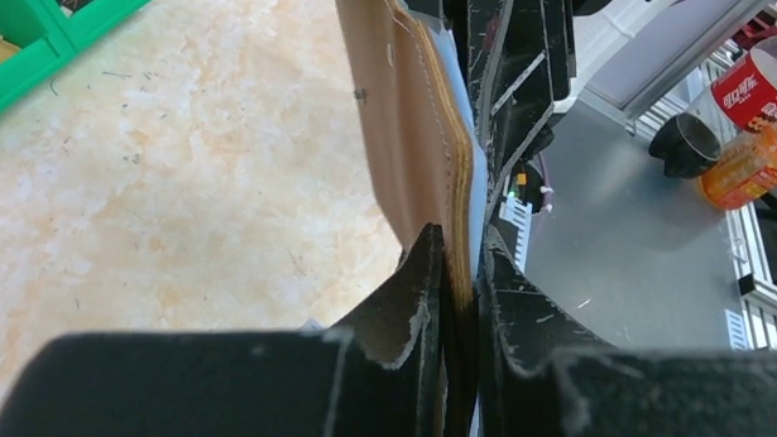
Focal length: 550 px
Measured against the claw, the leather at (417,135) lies left.
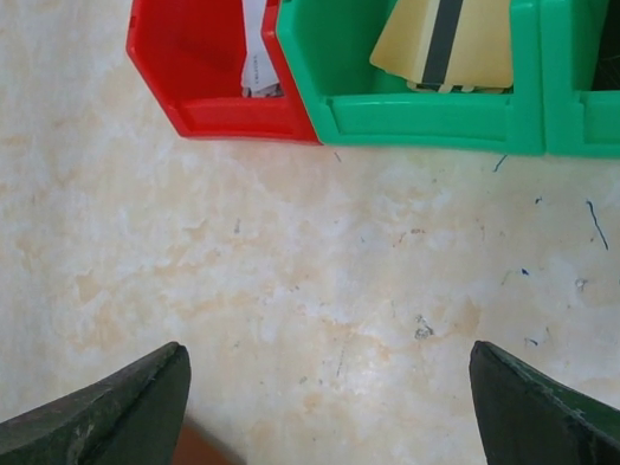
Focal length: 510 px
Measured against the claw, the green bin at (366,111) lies right.
